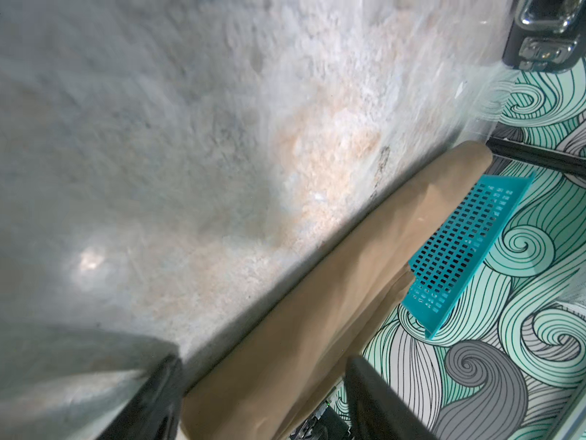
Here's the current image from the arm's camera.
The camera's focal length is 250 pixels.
Does reaching the black case at pixel x=556, y=33 mean moving the hand left or right? Use a full sentence. -> For alignment with the black case at pixel x=556, y=33, the direction of travel is right.
In this wrist-cam shot, should you move up or down to point straight at the black case at pixel x=556, y=33? Use a full sentence. -> For the fingers to point right at the black case at pixel x=556, y=33, the wrist-cam view says move up.
How far is the black case at pixel x=556, y=33 beyond where the jaws currently end, along the gripper axis? Use a full sentence. -> Looking down the gripper's axis, the fingertips are behind the black case at pixel x=556, y=33 by 22.1 cm.
